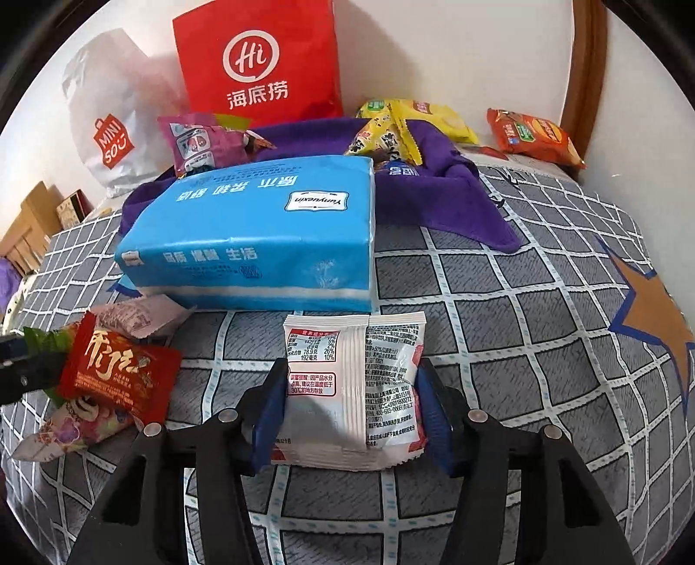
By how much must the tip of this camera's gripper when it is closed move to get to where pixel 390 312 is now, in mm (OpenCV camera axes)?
(19, -28, 14)

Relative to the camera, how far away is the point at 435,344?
0.129 metres

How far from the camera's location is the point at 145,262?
4.56 inches

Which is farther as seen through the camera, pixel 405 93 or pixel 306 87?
pixel 405 93

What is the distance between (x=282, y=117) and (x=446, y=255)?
311mm

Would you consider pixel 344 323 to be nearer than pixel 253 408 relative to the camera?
No

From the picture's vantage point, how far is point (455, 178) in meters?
0.168

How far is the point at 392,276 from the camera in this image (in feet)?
0.529

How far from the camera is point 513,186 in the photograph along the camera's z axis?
0.234m

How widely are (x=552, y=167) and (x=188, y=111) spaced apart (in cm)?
62.5

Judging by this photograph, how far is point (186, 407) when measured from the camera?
0.358 feet

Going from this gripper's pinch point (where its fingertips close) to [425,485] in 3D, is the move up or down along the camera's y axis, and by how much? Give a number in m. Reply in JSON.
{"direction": "down", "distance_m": 0.037}

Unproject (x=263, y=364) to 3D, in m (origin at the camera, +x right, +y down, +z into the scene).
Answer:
(-0.045, 0.034, 0.126)

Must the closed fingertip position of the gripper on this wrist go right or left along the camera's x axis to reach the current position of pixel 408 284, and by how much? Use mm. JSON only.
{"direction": "right", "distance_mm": 32}

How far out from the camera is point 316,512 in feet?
0.246

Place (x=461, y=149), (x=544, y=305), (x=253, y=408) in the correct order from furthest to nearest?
(x=461, y=149)
(x=544, y=305)
(x=253, y=408)

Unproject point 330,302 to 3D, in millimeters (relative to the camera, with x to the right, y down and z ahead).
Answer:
(-11, 3, 135)

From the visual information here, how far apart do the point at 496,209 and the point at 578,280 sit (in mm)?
85

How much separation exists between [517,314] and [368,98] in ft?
1.417

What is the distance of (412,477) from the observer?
3.37 inches

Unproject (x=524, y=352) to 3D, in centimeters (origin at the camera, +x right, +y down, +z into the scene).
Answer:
(9.2, 3.0, 12.1)

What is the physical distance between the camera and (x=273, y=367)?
105mm

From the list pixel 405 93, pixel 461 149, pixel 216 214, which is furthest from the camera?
pixel 405 93

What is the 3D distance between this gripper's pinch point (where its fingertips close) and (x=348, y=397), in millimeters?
32

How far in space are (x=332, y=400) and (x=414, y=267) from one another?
0.101m

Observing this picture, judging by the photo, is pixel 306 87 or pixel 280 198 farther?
pixel 306 87

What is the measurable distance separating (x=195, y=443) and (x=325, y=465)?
0.168ft
